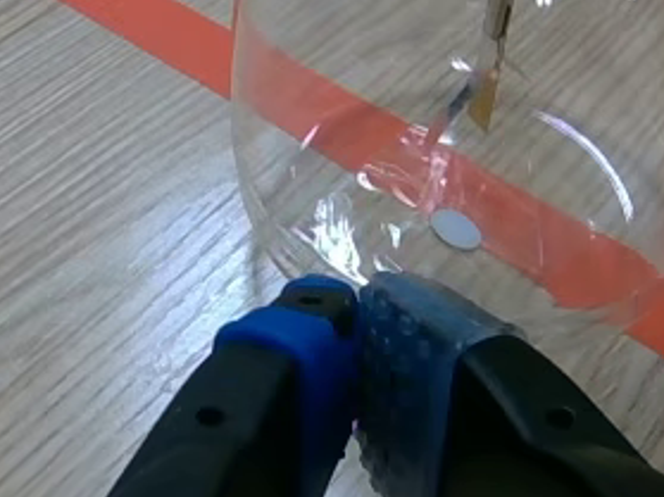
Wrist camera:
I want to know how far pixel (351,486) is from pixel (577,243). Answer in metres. The distance is about 0.067 m.
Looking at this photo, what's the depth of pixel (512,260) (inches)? Estimated at 7.3 in.
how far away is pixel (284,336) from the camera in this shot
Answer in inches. 4.2 in or so.
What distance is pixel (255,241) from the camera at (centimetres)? 19.9 cm from the camera.
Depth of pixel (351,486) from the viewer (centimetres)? 16.4 cm, roughly.
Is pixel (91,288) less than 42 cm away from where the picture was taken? yes
